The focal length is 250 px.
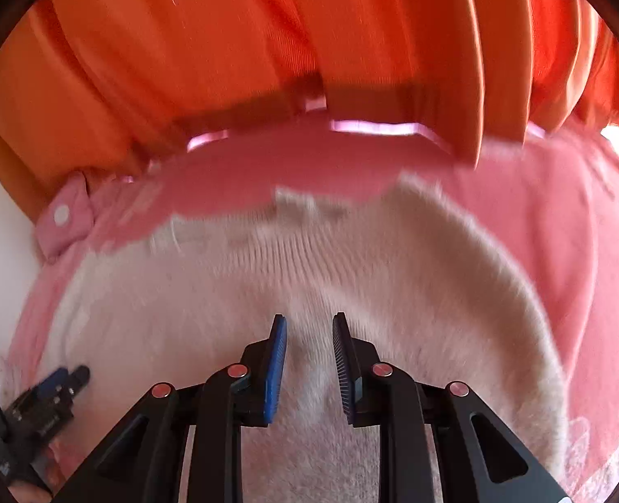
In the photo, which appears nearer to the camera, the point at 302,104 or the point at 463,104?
the point at 463,104

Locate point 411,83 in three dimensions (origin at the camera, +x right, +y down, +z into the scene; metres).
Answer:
(0.125, -0.211, 0.245)

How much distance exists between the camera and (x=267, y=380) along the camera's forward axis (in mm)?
76

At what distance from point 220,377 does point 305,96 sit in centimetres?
39.1

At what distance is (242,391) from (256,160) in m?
0.347

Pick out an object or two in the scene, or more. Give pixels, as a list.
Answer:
- sweater (411,272)

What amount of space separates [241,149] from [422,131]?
0.923ft

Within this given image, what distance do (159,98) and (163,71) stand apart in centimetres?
5.2

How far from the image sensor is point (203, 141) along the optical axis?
41.3 cm

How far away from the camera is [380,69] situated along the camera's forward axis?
24.3 centimetres

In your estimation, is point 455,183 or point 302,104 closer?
point 455,183

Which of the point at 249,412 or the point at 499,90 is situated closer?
the point at 249,412

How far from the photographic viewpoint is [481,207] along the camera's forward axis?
0.666ft

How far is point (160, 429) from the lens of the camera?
0.156 ft

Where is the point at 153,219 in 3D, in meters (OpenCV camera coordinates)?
(-0.241, -0.052, 0.337)

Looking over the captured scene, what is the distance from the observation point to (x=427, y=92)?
238 mm

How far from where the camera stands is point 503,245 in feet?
0.575

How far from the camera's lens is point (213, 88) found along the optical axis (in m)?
0.304
